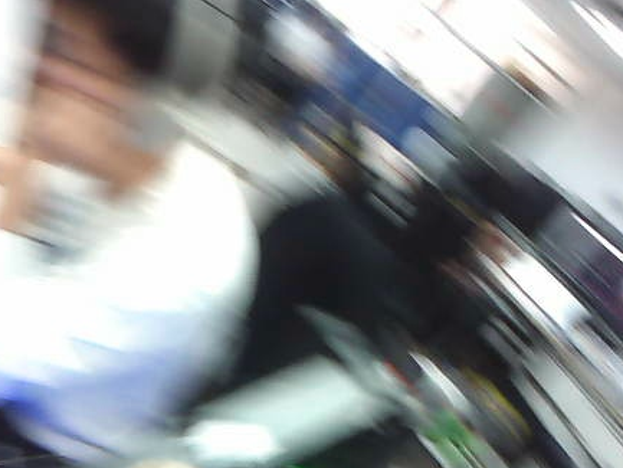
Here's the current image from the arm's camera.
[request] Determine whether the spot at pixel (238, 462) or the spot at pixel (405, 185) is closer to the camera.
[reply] The spot at pixel (238, 462)
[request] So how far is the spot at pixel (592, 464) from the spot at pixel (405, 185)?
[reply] 5.6 feet
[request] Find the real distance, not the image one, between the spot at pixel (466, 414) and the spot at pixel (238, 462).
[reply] 8.1 feet
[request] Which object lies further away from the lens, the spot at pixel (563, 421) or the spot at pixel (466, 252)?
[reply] The spot at pixel (466, 252)
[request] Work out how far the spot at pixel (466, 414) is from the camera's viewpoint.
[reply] 8.6 feet
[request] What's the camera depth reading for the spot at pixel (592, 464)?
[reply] 8.4 feet
